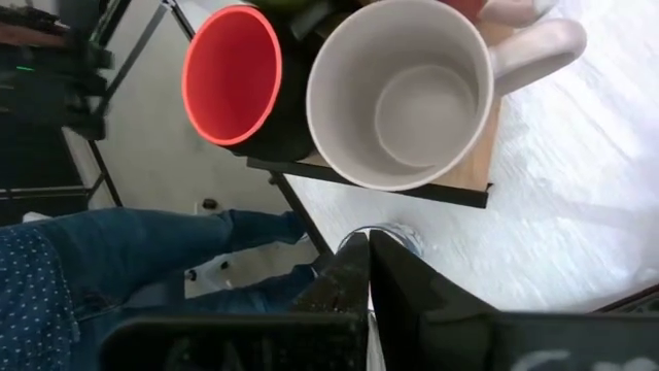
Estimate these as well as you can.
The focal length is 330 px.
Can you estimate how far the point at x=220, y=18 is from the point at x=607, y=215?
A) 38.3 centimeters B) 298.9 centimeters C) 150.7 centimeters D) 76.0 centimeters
A
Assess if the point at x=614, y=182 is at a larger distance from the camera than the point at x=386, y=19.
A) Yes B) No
A
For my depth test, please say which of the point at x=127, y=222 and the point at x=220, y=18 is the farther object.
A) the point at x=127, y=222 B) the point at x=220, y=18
A
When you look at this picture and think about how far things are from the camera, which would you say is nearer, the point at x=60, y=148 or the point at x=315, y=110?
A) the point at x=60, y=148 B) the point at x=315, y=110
B
